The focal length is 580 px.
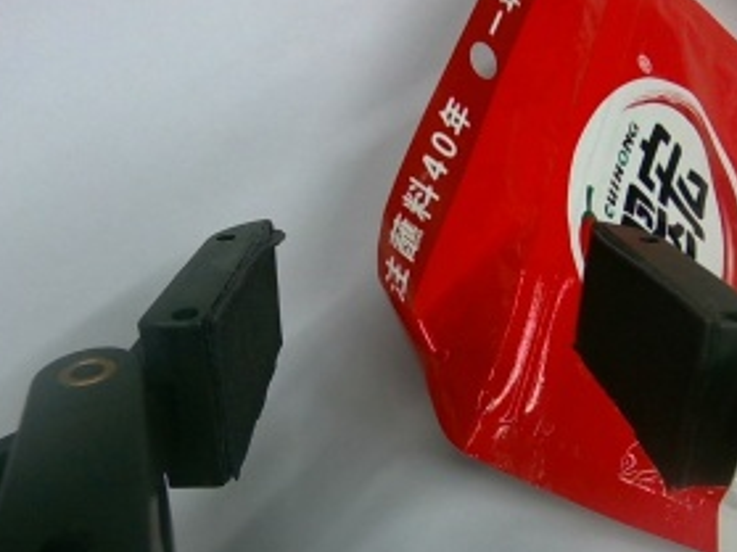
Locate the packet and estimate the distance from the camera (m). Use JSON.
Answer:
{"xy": [627, 146], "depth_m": 0.148}

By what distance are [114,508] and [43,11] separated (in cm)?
13.8

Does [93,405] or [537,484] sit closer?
[93,405]

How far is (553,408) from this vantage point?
0.389 ft

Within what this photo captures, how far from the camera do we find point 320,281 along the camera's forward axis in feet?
0.431

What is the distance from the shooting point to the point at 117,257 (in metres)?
0.124

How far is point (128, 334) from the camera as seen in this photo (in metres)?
0.118

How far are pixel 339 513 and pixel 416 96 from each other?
109 mm

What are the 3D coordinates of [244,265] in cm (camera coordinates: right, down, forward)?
(-1.9, -0.2, 8.8)

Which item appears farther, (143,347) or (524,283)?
(524,283)

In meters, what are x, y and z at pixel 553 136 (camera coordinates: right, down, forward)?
(0.044, -0.033, 0.134)

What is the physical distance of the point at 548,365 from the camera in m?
0.120

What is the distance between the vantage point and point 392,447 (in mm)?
120

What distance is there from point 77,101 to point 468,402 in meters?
0.112

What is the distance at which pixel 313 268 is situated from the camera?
0.132m

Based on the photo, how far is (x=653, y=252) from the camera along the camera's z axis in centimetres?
9.1

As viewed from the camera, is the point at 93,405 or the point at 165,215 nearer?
the point at 93,405

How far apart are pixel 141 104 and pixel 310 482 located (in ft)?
0.315
